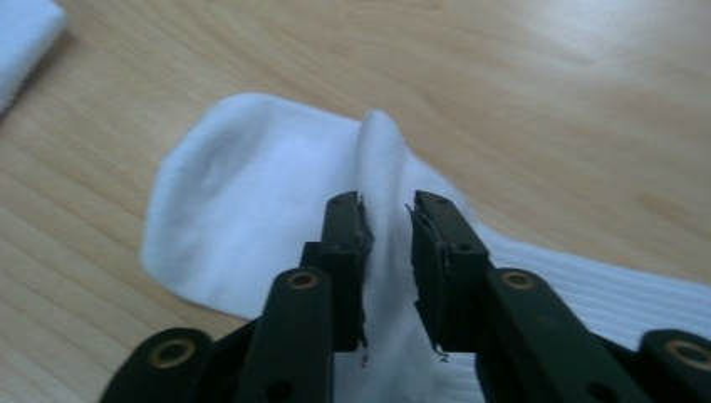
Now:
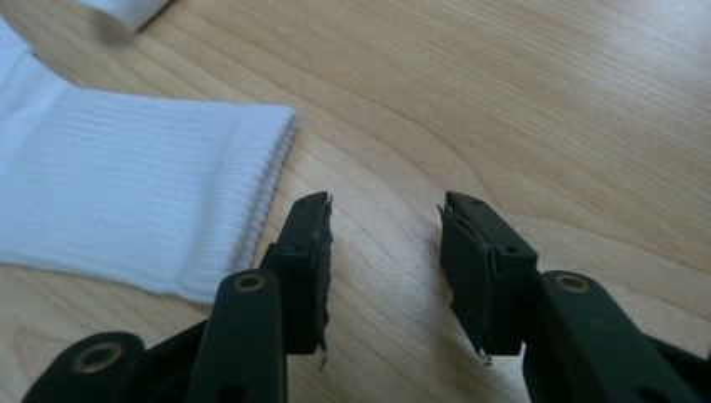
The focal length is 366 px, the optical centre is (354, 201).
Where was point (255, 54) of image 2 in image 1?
[89, 199]
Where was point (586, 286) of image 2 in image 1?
on the gripper
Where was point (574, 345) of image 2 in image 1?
on the gripper
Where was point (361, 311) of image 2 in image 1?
out of view
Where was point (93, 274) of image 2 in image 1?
out of view
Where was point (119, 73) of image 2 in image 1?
out of view
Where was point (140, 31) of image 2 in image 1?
out of view
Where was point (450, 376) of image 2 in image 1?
out of view
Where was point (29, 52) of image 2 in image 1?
out of view
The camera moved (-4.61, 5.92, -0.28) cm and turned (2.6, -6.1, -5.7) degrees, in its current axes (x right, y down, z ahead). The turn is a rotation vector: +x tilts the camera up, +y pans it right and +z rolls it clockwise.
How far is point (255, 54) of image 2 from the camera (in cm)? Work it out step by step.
Match in image 1: (89, 199)
Lens distortion: small
Corrected for the turn = (89, 199) rotated by (-2.6, 6.1, 5.7) degrees = (145, 192)
Disparity in y = 192 − 54 = 138 px
Pixels from centre = 192 − 201 = -9 px
Depth = (focal length × move down − pixels from centre × move ahead) / disparity = (366 × 5.92 − (-9) × (-0.28)) / 138 = (2166.72 − 2.52) / 138 = 2164.2 / 138 = 15.7 cm
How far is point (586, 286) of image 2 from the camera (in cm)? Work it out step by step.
Match in image 1: it moves with the camera, so can't triangulate
Estimated depth ≈ 6.6 cm
